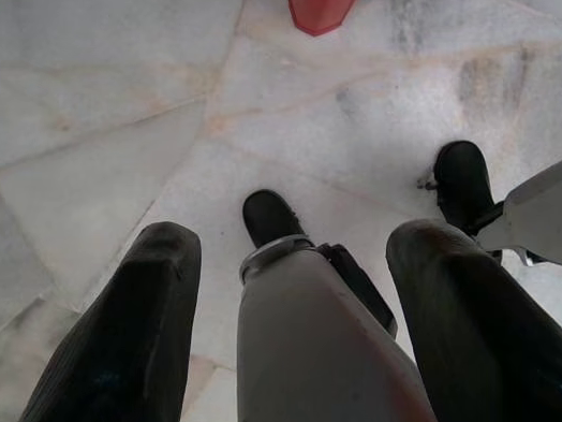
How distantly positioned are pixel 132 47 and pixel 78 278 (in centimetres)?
34.3

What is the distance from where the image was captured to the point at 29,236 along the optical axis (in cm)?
63.4

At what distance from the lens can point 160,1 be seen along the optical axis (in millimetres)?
595

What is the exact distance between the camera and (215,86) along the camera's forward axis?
0.61 m

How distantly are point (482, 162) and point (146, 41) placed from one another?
1.626 ft

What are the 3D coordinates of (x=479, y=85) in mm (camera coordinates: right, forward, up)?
(280, 626, 177)

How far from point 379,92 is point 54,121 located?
1.517ft

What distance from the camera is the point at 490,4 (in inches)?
24.12

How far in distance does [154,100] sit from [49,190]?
0.20 meters

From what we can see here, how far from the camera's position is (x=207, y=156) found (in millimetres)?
624

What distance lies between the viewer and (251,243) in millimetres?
642

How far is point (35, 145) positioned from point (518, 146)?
69.3 centimetres

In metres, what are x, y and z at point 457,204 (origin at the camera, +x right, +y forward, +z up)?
(0.244, 0.612, 0.009)

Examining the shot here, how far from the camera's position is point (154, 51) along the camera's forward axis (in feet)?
1.98

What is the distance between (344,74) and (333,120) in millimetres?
65

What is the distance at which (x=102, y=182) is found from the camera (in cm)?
62.6

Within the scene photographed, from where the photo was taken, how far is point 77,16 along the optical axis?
1.954 feet

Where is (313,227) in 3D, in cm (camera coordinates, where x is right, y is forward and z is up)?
(4.8, 64.3, -2.3)
